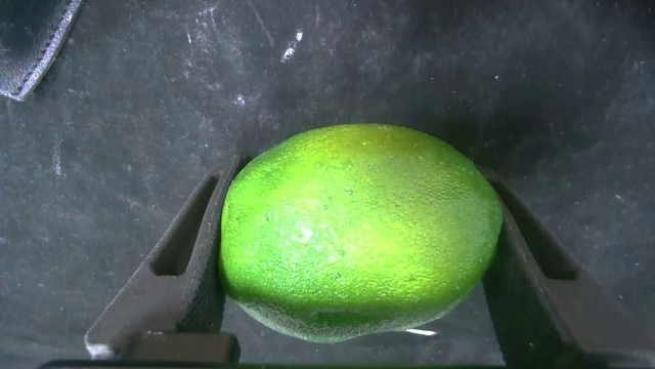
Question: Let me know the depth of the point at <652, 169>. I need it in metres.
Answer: 0.113 metres

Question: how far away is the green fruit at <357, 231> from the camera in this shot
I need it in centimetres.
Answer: 7.4 centimetres

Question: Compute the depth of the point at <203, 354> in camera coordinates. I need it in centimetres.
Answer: 6.3 centimetres

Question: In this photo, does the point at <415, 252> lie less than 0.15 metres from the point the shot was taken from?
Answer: yes

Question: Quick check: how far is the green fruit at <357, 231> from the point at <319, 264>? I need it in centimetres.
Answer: 1.1 centimetres

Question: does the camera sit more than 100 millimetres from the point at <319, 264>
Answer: no

